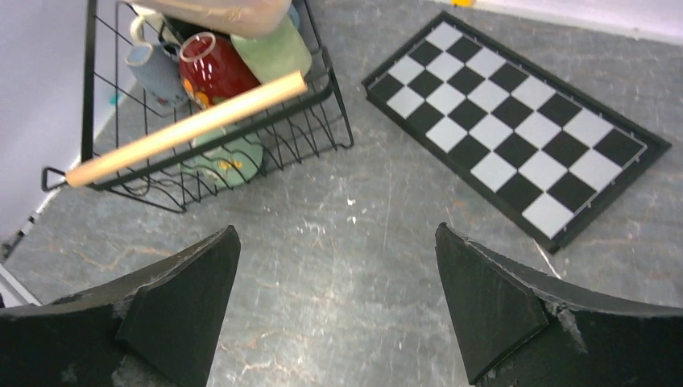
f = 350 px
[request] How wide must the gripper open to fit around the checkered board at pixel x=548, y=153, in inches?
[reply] 6.4 in
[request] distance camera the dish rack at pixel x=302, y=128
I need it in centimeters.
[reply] 52.3 cm
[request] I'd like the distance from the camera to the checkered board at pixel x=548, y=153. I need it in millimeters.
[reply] 382 mm
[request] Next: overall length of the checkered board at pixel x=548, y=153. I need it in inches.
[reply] 12.3 in
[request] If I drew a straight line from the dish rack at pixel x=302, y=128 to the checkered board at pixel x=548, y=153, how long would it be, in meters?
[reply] 0.324 m
